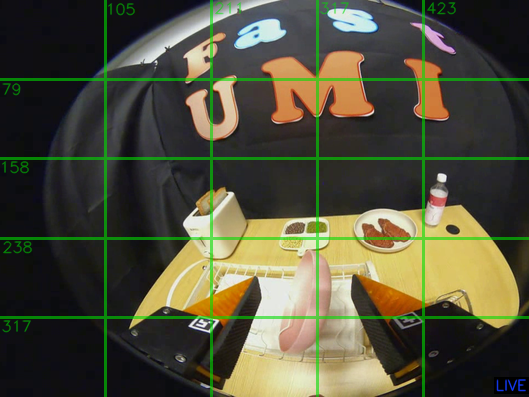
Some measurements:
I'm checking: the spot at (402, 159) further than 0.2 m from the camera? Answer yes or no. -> Yes
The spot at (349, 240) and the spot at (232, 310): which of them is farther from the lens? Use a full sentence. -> Between the spot at (349, 240) and the spot at (232, 310), the more distant from the lens is the spot at (349, 240).
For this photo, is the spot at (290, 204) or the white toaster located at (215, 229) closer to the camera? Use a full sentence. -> Depth-wise, of the spot at (290, 204) and the white toaster located at (215, 229), the nearer is the white toaster located at (215, 229).
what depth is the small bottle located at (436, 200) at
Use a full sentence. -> Measured from the camera, the small bottle located at (436, 200) is 0.337 m away.
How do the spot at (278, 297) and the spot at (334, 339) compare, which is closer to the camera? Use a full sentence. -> Depth-wise, of the spot at (278, 297) and the spot at (334, 339), the nearer is the spot at (334, 339).
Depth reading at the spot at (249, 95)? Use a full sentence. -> The distance between the lens and the spot at (249, 95) is 0.570 m.
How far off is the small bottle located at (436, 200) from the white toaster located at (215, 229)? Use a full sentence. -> The actual distance between the white toaster located at (215, 229) and the small bottle located at (436, 200) is close to 0.639 m.
